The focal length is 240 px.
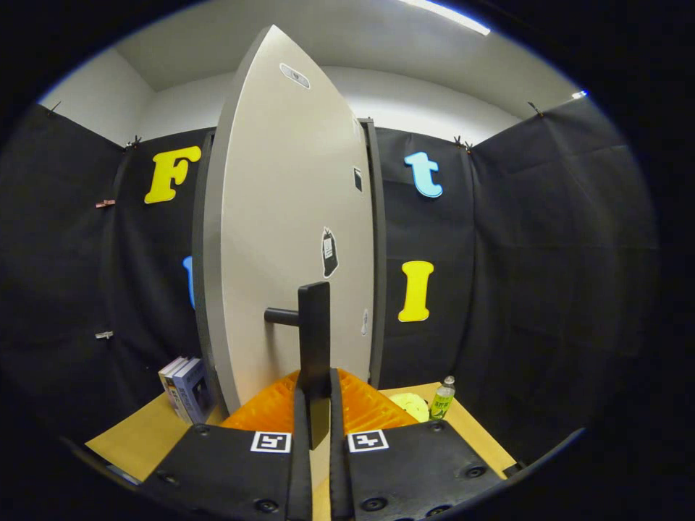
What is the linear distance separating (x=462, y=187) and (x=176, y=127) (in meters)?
1.643

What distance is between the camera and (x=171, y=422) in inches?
16.36

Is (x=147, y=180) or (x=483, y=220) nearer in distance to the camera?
(x=147, y=180)

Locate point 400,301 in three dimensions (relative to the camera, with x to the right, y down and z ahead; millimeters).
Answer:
(275, 236, 1177)

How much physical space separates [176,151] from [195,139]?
0.366 feet

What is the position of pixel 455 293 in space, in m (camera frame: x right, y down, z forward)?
(0.617, 0.205, 1.238)

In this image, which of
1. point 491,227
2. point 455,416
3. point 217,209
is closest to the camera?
point 217,209

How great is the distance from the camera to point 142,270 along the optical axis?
0.720 metres

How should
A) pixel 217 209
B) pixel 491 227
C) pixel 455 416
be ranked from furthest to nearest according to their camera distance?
pixel 491 227
pixel 455 416
pixel 217 209

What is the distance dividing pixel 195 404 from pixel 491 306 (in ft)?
4.575

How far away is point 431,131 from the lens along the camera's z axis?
3.987 feet

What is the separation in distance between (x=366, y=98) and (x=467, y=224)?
1.075 m

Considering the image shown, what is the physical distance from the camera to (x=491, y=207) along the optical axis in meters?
1.096

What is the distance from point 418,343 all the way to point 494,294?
518 millimetres

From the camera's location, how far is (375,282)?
48.0 cm

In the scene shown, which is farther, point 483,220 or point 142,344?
point 483,220

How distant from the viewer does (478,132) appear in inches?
50.68

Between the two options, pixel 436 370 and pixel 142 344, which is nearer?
pixel 142 344

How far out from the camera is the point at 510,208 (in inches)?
37.67

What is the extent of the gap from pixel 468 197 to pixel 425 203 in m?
0.321

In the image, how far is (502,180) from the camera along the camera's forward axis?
98.0 cm

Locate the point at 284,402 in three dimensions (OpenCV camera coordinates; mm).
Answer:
(-28, 80, 93)

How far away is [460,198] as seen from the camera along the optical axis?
3.994 ft
